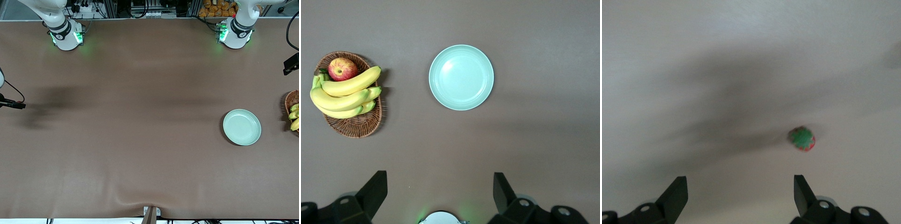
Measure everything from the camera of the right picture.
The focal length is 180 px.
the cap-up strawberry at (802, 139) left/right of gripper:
right
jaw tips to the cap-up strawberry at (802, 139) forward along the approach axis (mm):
89
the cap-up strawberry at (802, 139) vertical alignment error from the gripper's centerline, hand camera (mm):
up: 12
